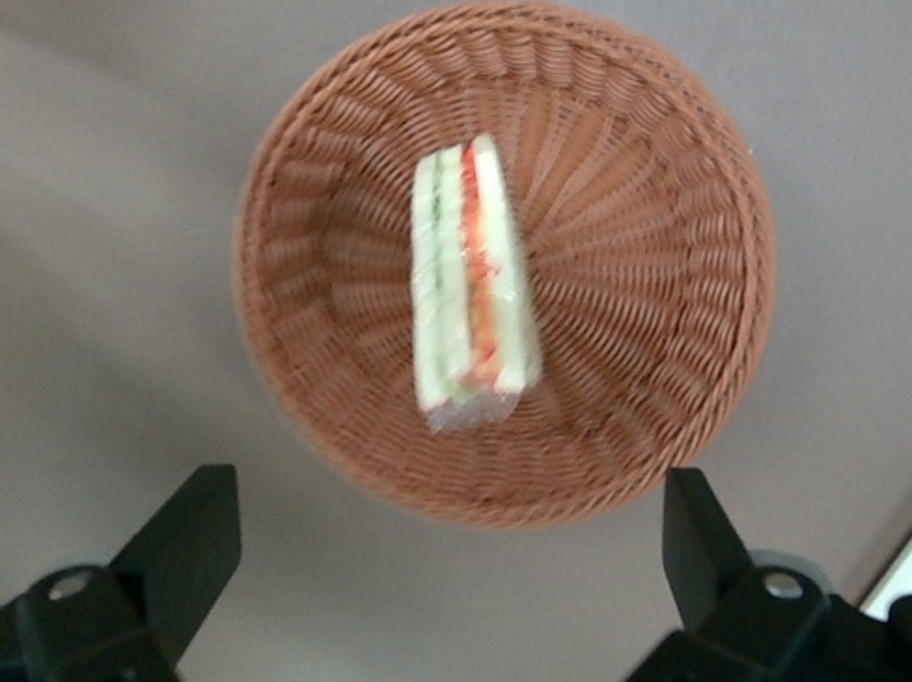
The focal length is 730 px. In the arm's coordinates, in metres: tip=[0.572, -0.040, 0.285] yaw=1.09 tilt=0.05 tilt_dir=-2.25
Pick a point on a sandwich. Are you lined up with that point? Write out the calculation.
Sandwich: at (465, 278)
Where the gripper would land: (503, 298)
Offset right in the picture ≈ -0.018 m
Offset up in the picture ≈ 0.007 m
Picture right, in the arm's axes = (cos(yaw), sin(yaw)) = (cos(1.09), sin(1.09)) = (0.462, 0.887)
Picture up, in the arm's axes = (-sin(yaw), cos(yaw)) = (-0.887, 0.462)
Move = offset right * picture right + offset up * picture up = -0.018 * (0.462, 0.887) + 0.007 * (-0.887, 0.462) = (-0.015, -0.013) m
Goal = tip + move = (0.572, -0.040) + (-0.015, -0.013) = (0.557, -0.053) m
Distance to move = sqrt((-0.015)^2 + (-0.013)^2) = 0.01985 m
Lined up (within 0.02 m)? 0.01985 < 0.02, so yes
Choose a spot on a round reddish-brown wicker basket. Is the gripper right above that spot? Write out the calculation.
Round reddish-brown wicker basket: at (655, 202)
Where the gripper would land: (503, 298)
Offset right in the picture ≈ 0.083 m
Offset up in the picture ≈ 0.037 m
Picture right, in the arm's axes = (cos(yaw), sin(yaw)) = (cos(1.09), sin(1.09)) = (0.462, 0.887)
Picture up, in the arm's axes = (-sin(yaw), cos(yaw)) = (-0.887, 0.462)
Move = offset right * picture right + offset up * picture up = 0.083 * (0.462, 0.887) + 0.037 * (-0.887, 0.462) = (0.006, 0.091) m
Goal = tip + move = (0.572, -0.040) + (0.006, 0.091) = (0.578, 0.051) m
Distance to move = sqrt(0.006^2 + 0.091^2) = 0.091 m
Lined up (within 0.02 m)? 0.091 >= 0.02, so no
